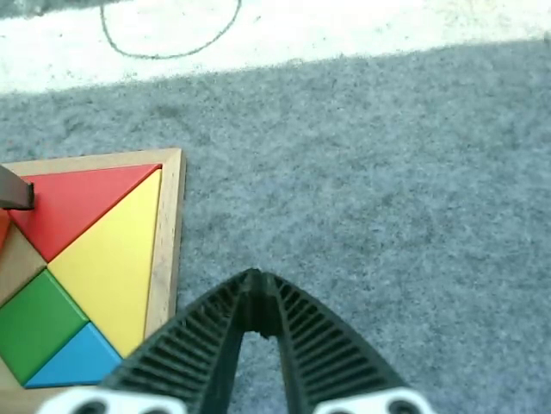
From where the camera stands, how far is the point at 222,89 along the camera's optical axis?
8.89 inches

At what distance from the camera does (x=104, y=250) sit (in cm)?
17.8

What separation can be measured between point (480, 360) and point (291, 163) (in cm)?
11.9

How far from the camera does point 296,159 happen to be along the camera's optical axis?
0.650ft

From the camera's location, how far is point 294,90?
0.220 metres

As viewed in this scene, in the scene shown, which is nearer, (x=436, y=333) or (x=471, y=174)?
(x=436, y=333)

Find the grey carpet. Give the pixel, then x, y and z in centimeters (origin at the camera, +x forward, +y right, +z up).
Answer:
(387,172), at (18.9, 5.0, 1.7)

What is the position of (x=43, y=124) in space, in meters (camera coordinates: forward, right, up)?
(0.227, -0.141, 0.048)

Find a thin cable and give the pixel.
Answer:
(164, 57)

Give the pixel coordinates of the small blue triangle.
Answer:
[73, 363]

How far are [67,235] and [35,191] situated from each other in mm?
34

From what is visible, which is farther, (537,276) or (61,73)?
(61,73)

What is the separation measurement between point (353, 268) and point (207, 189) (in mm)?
82

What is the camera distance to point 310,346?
9.2 centimetres

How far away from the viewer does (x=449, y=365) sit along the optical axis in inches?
5.96

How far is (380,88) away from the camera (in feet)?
0.703

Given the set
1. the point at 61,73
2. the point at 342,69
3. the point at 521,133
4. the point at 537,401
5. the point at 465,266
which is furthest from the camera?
the point at 61,73

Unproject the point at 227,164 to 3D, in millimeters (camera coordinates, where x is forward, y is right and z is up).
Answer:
(201, -30, 22)

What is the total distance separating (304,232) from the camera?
179mm

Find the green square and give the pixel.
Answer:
[34, 323]
